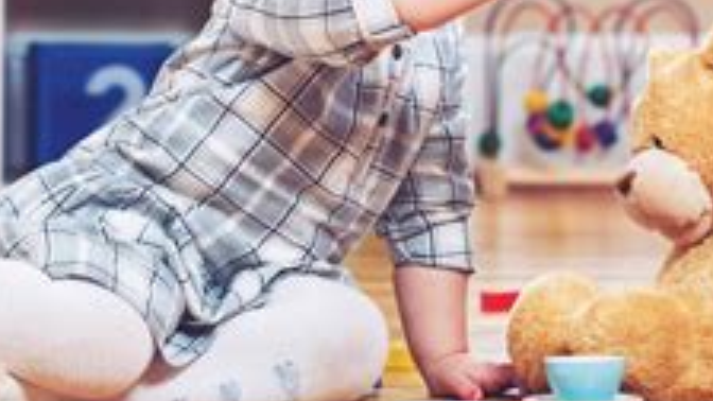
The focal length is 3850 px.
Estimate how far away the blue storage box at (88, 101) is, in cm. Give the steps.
Endpoints: (27, 47), (175, 47)
Real span: about 16.4 cm
Span in pixels = 175 - 27 = 148 px
Depth = focal length * real span / span in pixels = 3850 * 16.4 / 148 = 426.6 cm
